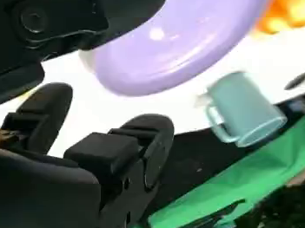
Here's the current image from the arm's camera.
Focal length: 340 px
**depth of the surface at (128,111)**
482 millimeters

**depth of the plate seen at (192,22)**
371 millimeters

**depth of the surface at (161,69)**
409 millimeters

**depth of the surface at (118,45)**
336 millimeters

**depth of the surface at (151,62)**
389 millimeters

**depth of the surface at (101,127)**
482 millimeters

